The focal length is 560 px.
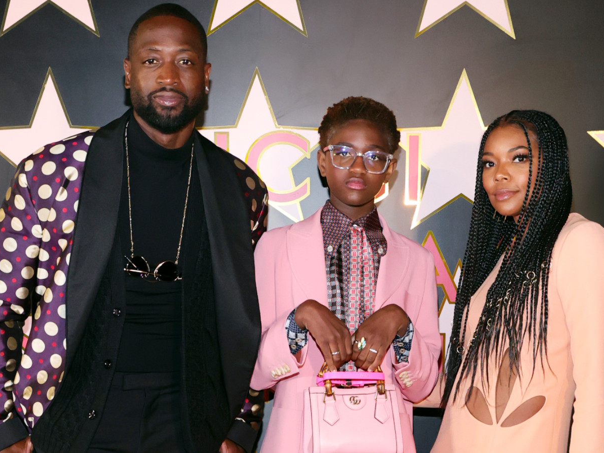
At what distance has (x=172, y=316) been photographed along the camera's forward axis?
2.16 meters

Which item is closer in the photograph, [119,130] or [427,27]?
[119,130]

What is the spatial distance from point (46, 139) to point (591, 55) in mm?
2993

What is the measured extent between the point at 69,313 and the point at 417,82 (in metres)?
2.08

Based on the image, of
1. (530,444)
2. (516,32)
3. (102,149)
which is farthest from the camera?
(516,32)

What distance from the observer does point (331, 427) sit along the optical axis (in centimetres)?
185

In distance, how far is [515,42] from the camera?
2992 mm

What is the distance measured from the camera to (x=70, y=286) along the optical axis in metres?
2.03

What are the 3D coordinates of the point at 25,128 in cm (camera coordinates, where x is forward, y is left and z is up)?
(305, 150, 53)

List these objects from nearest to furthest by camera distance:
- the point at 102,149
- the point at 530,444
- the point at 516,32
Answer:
the point at 530,444 → the point at 102,149 → the point at 516,32

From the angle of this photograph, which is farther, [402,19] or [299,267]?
[402,19]

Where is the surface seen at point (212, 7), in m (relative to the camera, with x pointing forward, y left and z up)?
(3.05, 0.49, 1.20)

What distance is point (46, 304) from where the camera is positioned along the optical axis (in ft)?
6.75

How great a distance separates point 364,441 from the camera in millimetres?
1850

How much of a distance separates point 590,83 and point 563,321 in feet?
5.50

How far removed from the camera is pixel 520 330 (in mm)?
1937

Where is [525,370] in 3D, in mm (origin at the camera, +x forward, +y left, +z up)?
(1903, -772, -496)

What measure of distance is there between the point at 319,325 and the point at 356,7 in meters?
1.88

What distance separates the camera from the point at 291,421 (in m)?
2.18

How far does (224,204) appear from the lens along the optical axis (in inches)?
92.4

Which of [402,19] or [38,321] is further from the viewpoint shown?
[402,19]

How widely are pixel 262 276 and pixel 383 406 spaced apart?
773mm

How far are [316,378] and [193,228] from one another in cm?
78
